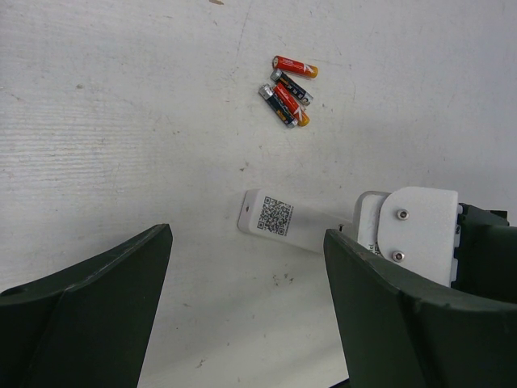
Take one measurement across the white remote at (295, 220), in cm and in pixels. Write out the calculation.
Real size: about 3.2 cm
Edge pixels: (289, 243), (300, 205)
Size in pixels = sqrt((300 - 289)^2 + (243 - 205)^2) = 40 px
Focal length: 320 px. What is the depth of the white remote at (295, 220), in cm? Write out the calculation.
Distance = focal length * real size / size in pixels = 320 * 3.2 / 40 = 25.6 cm
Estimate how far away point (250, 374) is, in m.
0.262
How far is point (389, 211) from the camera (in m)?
0.152
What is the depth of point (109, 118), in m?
0.207
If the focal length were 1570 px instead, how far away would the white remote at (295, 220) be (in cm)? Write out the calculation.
Distance = focal length * real size / size in pixels = 1570 * 3.2 / 40 = 125.6 cm
